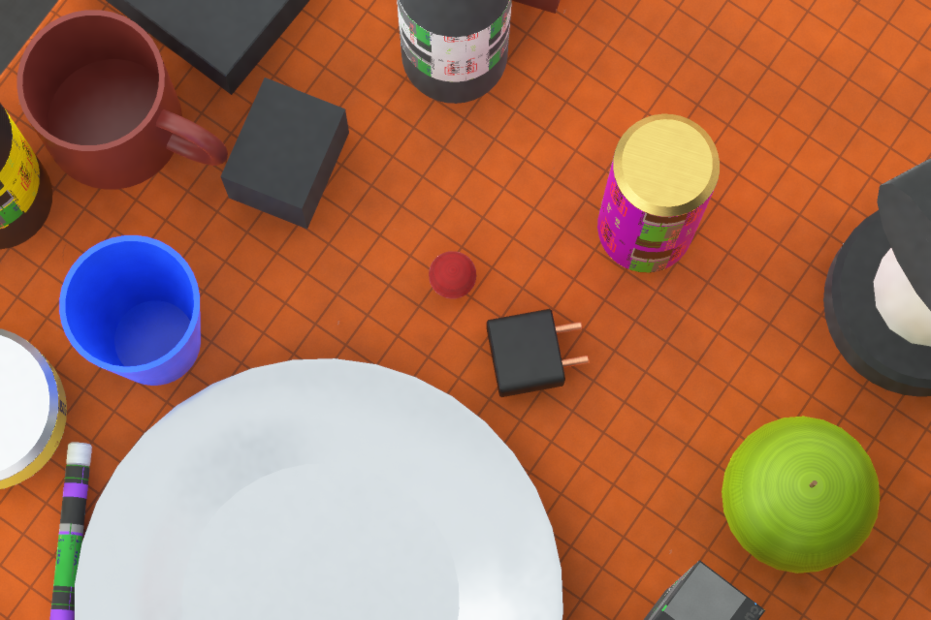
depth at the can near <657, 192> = 1.10 m
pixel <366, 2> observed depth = 1.27 m
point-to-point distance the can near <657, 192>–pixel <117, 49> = 0.33 m
